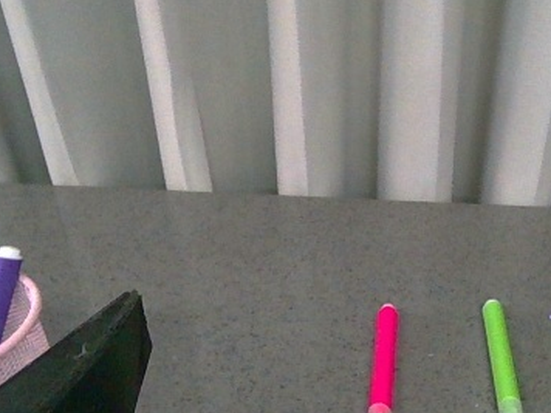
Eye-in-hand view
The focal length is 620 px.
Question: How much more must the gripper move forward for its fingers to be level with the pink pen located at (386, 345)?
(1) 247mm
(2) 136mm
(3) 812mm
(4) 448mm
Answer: 1

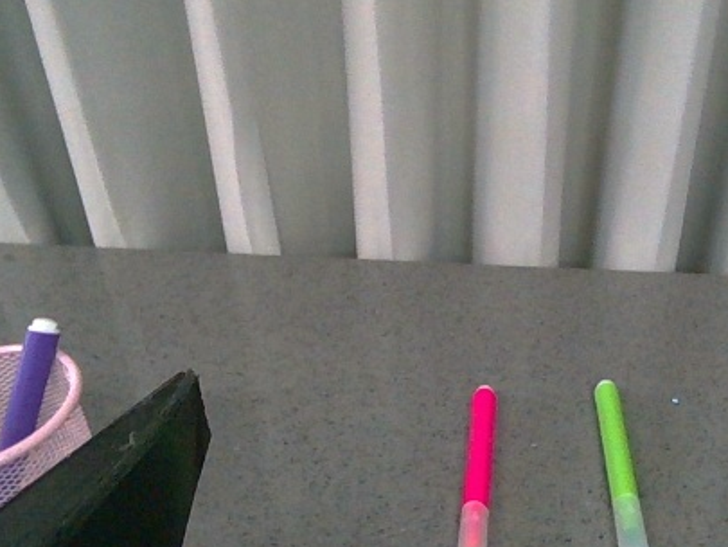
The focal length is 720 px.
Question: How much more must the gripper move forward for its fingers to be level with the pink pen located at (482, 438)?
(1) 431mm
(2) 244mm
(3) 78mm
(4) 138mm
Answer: 2

